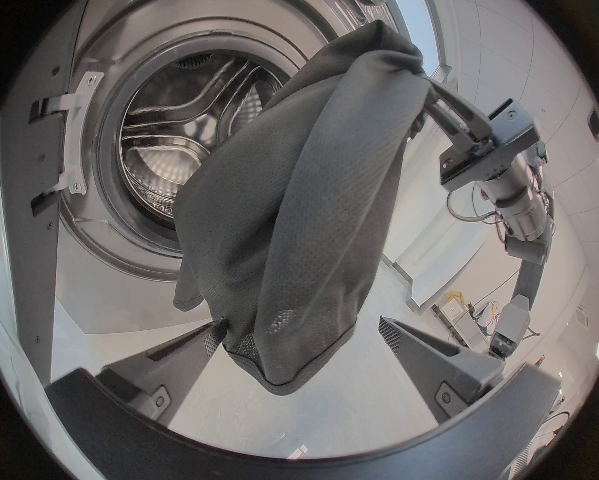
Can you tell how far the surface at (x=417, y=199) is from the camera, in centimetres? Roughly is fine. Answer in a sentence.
The distance from the camera to the surface at (x=417, y=199) is 192 centimetres.
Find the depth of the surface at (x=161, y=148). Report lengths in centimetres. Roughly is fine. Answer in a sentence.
The depth of the surface at (x=161, y=148) is 31 centimetres.
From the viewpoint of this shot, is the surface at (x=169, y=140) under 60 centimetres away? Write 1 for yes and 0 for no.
1
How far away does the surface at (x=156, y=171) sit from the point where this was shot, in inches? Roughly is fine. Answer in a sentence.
The z-distance from the camera to the surface at (x=156, y=171) is 13 inches.
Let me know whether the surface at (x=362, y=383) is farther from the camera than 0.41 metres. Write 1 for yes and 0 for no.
1
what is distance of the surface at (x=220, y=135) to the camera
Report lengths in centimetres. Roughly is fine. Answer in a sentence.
The surface at (x=220, y=135) has a depth from the camera of 38 centimetres.
